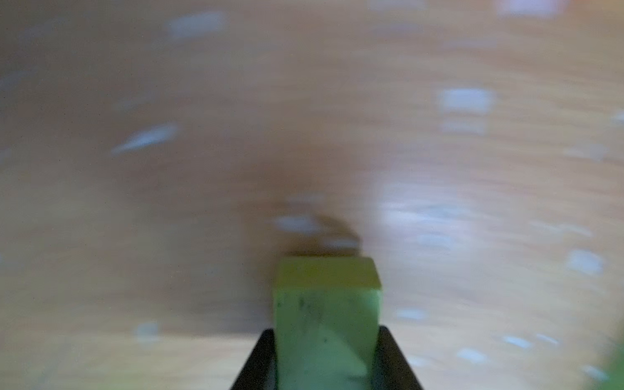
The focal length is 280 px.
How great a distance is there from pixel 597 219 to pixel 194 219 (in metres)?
0.133

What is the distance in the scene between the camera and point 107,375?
0.354 ft

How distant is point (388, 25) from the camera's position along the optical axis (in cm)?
6.7

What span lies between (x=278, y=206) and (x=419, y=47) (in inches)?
2.22

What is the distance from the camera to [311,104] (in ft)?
0.244

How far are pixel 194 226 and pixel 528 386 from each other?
0.156 metres

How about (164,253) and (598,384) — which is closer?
(164,253)

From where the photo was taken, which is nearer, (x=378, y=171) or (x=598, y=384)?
(x=378, y=171)

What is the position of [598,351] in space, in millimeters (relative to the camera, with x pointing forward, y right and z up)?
(119, 124, -63)

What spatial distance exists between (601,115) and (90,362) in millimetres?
184

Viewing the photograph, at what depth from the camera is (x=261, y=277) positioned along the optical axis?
3.78 inches

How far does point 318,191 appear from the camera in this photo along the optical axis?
85 mm

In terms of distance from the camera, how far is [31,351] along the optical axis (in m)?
0.102

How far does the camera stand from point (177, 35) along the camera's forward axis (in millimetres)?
67

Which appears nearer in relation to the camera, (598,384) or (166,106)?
(166,106)

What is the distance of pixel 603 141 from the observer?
0.268 feet

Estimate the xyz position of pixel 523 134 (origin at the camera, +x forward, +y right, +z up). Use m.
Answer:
(0.080, 0.063, 0.017)
